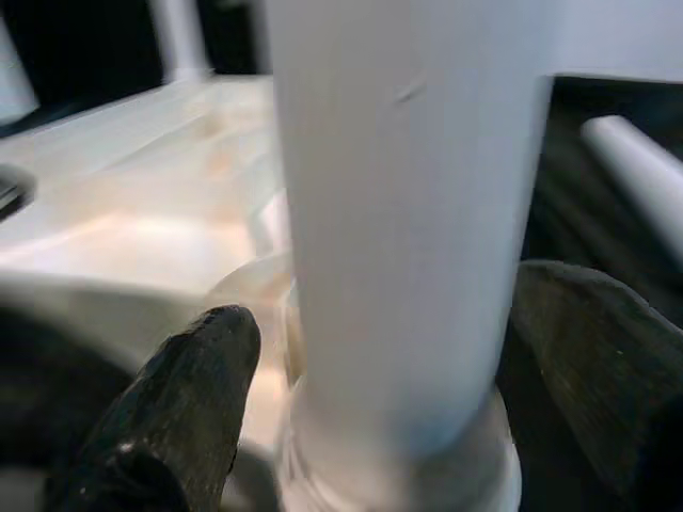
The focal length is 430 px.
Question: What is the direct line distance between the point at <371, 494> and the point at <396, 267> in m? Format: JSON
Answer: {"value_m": 0.052}

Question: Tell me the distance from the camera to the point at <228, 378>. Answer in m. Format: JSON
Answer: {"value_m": 0.078}

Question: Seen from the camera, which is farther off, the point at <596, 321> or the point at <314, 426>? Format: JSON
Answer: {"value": "point at <314, 426>"}

